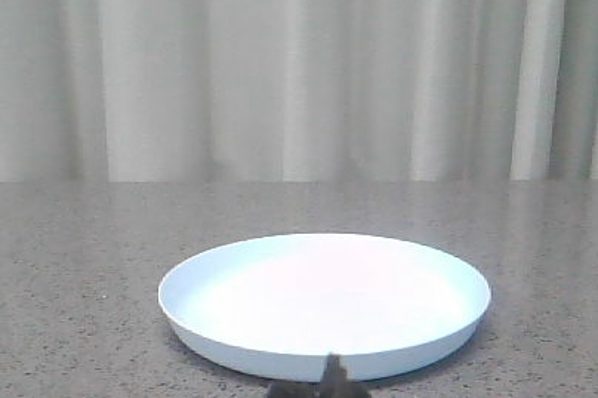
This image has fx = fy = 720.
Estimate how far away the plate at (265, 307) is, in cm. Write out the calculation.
Actual span ≈ 17.3 cm
Opposite edges: (162, 307), (486, 307)
Apparent span = 486 − 162 = 324 px
Distance from the camera = focal length × actual span / apparent span = 720 × 17.3 / 324 = 38.4 cm
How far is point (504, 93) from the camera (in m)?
0.736
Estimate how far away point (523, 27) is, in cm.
71.1
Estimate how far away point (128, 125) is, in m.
0.716
